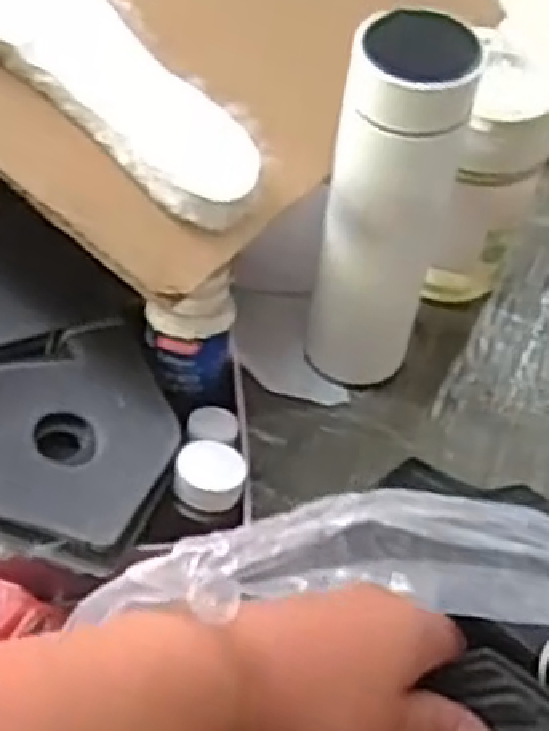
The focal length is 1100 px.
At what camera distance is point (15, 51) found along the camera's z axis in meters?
0.561

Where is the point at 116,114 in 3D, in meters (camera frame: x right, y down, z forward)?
(-0.081, -0.126, 0.562)

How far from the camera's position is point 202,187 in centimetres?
55.6

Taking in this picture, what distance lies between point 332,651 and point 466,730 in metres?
0.074

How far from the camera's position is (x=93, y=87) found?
0.565 metres

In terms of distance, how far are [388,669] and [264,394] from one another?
1.074ft

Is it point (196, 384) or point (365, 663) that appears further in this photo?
point (196, 384)

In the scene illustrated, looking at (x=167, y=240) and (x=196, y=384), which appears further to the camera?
(x=196, y=384)

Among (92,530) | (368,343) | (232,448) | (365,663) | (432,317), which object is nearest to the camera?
(365,663)

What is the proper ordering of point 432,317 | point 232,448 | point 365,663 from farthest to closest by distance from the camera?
point 432,317, point 232,448, point 365,663

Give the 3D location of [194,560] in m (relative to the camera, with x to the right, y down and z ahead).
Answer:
(-0.025, 0.060, 0.336)

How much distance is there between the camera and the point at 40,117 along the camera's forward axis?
55.5 cm

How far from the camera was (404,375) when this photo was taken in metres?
0.716

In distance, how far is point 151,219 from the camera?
547 millimetres

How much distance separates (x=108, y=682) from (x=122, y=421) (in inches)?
10.68

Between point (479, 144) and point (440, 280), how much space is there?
142mm

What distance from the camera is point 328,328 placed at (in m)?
0.678

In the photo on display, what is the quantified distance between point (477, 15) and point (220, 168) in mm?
417

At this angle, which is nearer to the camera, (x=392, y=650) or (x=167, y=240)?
(x=392, y=650)

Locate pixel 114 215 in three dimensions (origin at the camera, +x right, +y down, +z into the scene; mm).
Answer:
(-79, -73, 540)

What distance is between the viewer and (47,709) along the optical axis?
1.002 ft

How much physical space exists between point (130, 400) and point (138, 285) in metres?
0.088

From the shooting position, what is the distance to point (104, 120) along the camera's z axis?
0.561 meters
